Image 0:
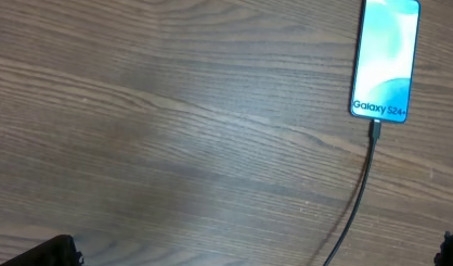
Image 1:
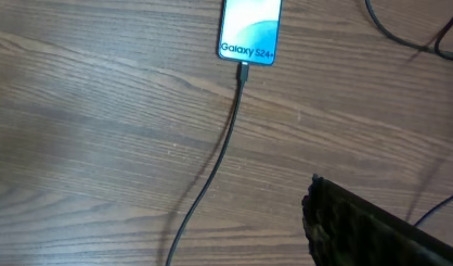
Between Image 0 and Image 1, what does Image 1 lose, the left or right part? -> Left
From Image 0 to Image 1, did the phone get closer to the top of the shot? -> Yes
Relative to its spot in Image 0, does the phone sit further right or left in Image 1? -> Left
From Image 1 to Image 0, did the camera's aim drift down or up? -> Up
